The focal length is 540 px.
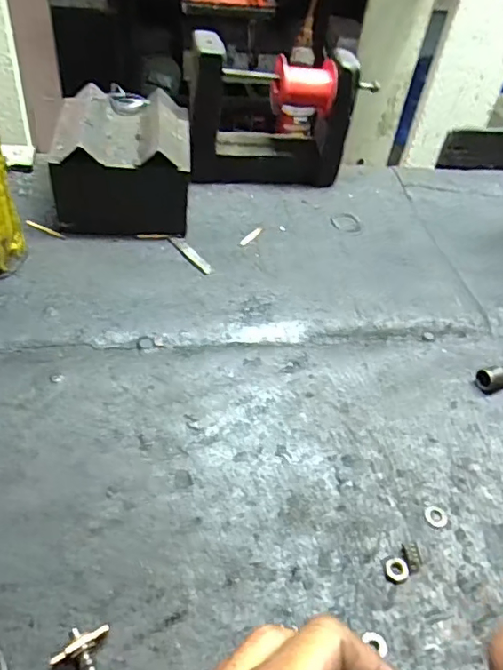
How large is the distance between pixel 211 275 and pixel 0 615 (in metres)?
0.301

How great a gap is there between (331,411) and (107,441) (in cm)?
16.1

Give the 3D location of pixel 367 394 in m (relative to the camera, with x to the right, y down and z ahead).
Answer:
(0.090, 0.046, 0.415)

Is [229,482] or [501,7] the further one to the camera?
[501,7]

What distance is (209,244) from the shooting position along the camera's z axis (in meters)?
0.521

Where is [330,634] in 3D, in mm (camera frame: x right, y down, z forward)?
(31, 118, 212)

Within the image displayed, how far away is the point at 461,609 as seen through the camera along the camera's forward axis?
30.5 centimetres

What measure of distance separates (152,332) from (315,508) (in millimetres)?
187

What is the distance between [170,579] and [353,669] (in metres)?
0.130

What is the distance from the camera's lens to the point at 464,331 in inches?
18.83

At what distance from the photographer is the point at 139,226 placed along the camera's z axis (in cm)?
50.4

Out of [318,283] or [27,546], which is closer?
[27,546]

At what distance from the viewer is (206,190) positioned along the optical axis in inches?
22.94

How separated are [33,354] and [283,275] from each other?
0.225 m

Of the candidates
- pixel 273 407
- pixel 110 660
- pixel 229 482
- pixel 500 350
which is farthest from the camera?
pixel 500 350

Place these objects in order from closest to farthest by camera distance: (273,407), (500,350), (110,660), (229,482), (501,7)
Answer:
(110,660) < (229,482) < (273,407) < (500,350) < (501,7)

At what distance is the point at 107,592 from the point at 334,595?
128 millimetres

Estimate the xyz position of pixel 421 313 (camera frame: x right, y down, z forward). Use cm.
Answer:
(15.3, -2.0, 48.2)

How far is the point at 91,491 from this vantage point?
336 mm

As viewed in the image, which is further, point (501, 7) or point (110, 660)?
point (501, 7)

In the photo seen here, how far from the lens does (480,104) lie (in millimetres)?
765

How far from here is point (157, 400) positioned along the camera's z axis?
0.387m

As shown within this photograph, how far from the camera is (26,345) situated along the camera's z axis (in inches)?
16.21
